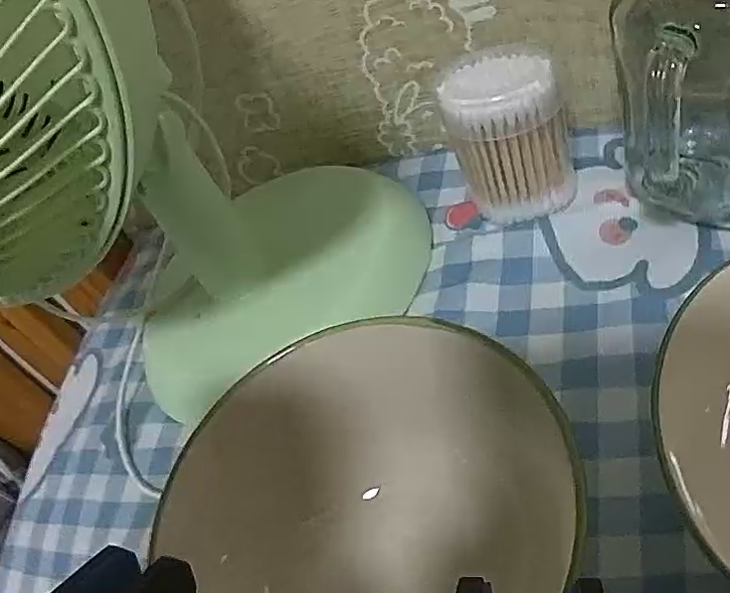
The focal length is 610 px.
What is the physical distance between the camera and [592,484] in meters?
0.193

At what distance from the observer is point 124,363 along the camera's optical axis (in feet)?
1.167

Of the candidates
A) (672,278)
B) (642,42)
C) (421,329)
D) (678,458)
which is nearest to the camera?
(678,458)

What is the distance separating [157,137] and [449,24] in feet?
0.526

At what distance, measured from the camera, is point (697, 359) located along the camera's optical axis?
142 mm

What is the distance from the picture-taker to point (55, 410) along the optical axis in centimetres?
36.0

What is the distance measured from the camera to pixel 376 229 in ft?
0.994

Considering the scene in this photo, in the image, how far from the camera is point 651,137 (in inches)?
9.07

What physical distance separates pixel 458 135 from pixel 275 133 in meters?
0.150

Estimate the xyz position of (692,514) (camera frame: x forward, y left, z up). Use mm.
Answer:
(110, -69, -45)

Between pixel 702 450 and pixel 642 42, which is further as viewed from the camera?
pixel 642 42

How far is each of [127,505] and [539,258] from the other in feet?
0.759

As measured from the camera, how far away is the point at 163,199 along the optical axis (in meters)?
0.274

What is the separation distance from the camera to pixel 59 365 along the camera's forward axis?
1.958ft

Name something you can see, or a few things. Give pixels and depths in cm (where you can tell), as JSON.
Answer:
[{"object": "cotton swab tub", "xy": [505, 135], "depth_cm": 26.1}, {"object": "glass jar", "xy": [704, 80]}]

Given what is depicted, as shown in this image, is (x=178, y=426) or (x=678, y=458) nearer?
(x=678, y=458)

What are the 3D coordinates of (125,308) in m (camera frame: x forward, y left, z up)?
(0.397, 0.163, 0.000)

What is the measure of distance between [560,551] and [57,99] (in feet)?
0.545
